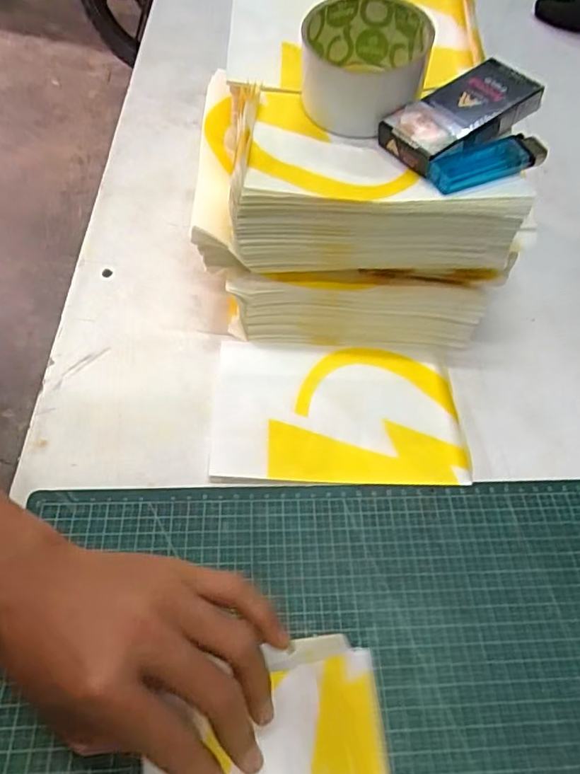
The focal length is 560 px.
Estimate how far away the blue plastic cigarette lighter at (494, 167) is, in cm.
34.8
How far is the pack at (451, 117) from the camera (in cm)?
35.9
